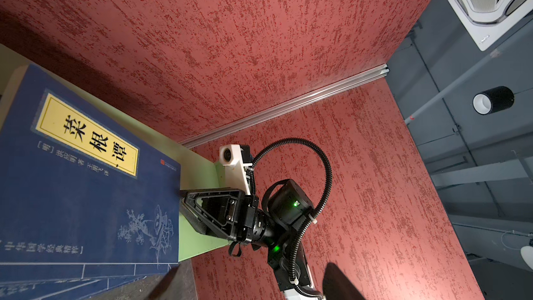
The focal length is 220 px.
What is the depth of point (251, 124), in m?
0.945
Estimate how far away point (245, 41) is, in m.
0.514
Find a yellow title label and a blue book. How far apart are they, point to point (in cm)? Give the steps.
Yellow title label: pixel (61, 123), depth: about 16.0 cm
Blue book: pixel (66, 206), depth: about 15.3 cm
Gap in the image plane: about 5.7 cm
Depth gap = 16.0 - 15.3 = 0.7 cm
Total distance = sqrt(gap in the image plane^2 + depth gap^2) = sqrt(5.7^2 + 0.7^2) = 5.7 cm
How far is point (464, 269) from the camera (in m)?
0.700
